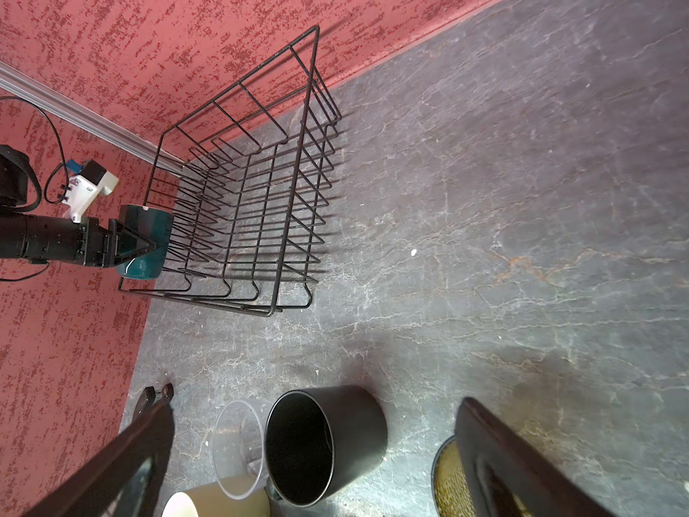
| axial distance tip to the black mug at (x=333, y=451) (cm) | 7.7 |
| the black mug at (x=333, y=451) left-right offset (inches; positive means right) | +0.7 |
